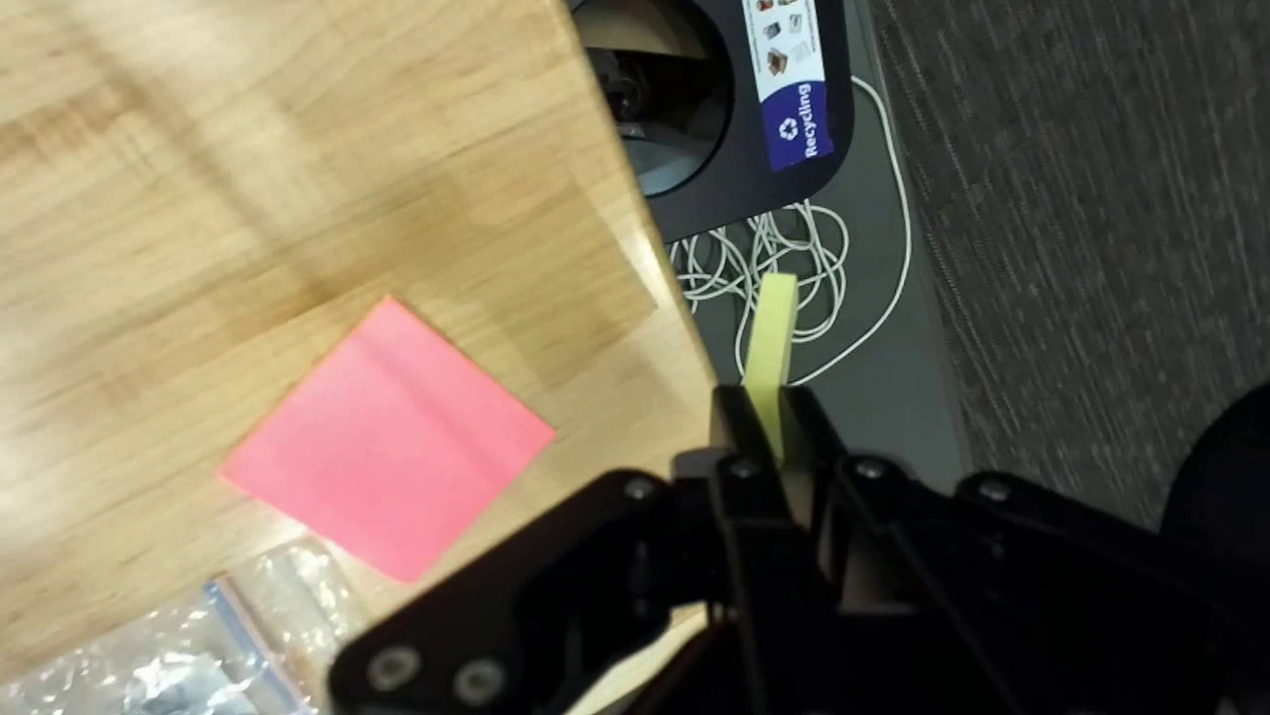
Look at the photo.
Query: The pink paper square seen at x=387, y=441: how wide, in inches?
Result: approx. 3.1 inches
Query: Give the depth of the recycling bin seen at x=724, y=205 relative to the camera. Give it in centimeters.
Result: approx. 76.0 centimeters
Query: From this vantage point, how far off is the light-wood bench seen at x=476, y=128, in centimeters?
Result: approx. 22.4 centimeters
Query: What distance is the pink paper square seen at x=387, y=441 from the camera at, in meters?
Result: approx. 0.243 meters
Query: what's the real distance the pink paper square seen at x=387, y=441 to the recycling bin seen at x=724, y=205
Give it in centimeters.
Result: approx. 57.8 centimeters
